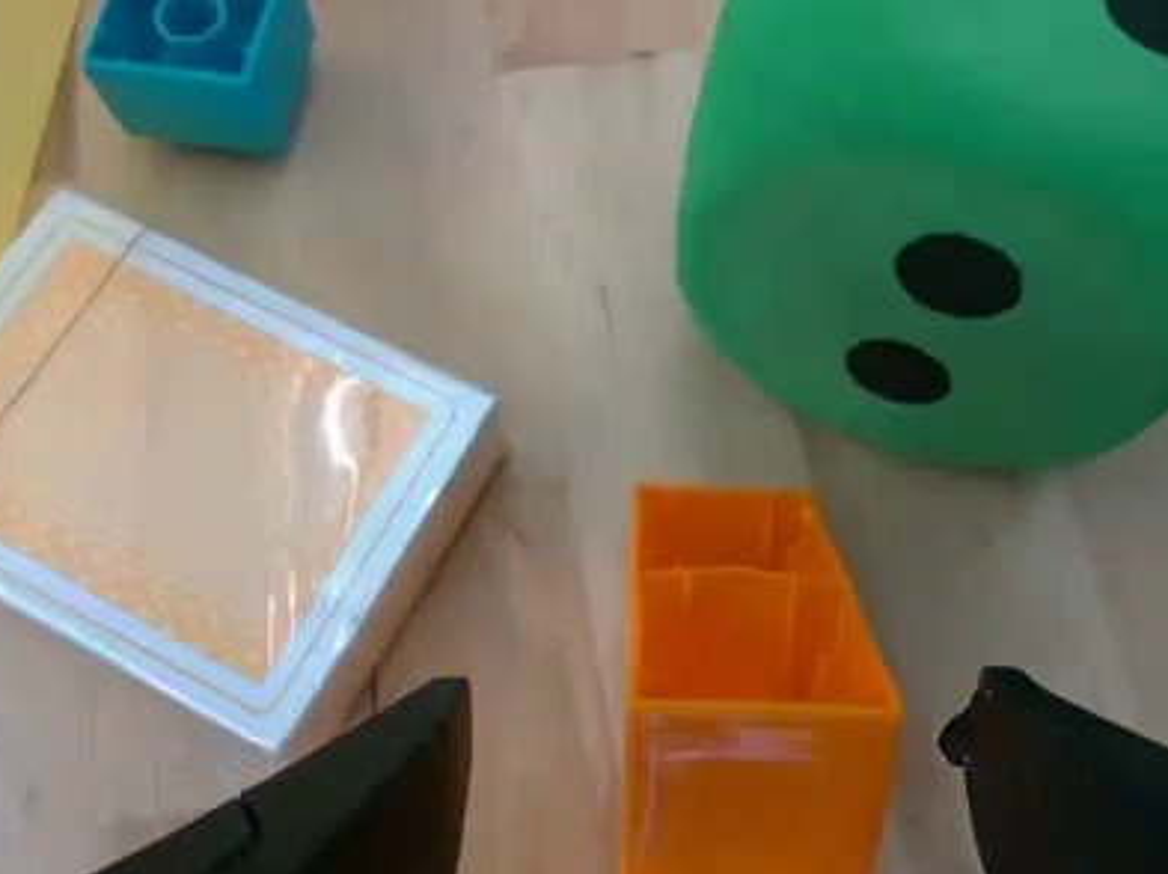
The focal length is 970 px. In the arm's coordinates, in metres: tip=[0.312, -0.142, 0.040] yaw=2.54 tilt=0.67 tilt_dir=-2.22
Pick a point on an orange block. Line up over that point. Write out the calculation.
Orange block: pixel (747, 729)
Going straight down, the gripper lands at: (718, 712)
Error right in the image ≈ 0.003 m
Error up in the image ≈ -0.001 m
Image right, in the arm's axes = (cos(yaw), sin(yaw)) = (cos(2.54), sin(2.54)) = (-0.824, 0.566)
Image up, in the arm's axes = (-sin(yaw), cos(yaw)) = (-0.566, -0.824)
Move = error right × image right + error up × image up = 0.003 × (-0.824, 0.566) + (-0.001) × (-0.566, -0.824) = (-0.002, 0.003) m
New position = tip + move = (0.312, -0.142) + (-0.002, 0.003) = (0.310, -0.139) m
Length of the move = √((-0.002)² + 0.003²) = 0.004 m
Lined up before moving (within 0.02 m)? 0.004 < 0.02, so yes
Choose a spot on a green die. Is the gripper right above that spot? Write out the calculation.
Green die: pixel (1038, 194)
Going straight down, the gripper lands at: (718, 712)
Error right in the image ≈ 0.037 m
Error up in the image ≈ 0.057 m
Image right, in the arm's axes = (cos(yaw), sin(yaw)) = (cos(2.54), sin(2.54)) = (-0.824, 0.566)
Image up, in the arm's axes = (-sin(yaw), cos(yaw)) = (-0.566, -0.824)
Move = error right × image right + error up × image up = 0.037 × (-0.824, 0.566) + 0.057 × (-0.566, -0.824) = (-0.063, -0.026) m
New position = tip + move = (0.312, -0.142) + (-0.063, -0.026) = (0.249, -0.168) m
Length of the move = √((-0.063)² + (-0.026)²) = 0.068 m
Lined up (within 0.02 m)? 0.068 ≥ 0.02, so no
